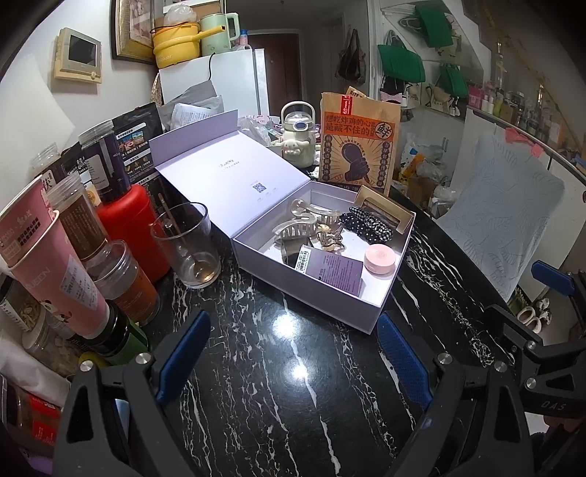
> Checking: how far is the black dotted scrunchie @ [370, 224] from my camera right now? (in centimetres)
Approximately 36 cm
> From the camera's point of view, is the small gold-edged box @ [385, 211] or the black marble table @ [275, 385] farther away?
The small gold-edged box
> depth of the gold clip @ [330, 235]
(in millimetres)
Approximately 358 mm
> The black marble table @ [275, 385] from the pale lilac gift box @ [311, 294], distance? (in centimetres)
Approximately 12 cm
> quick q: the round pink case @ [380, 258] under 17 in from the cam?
Yes
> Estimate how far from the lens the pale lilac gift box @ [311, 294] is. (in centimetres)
Approximately 28 cm
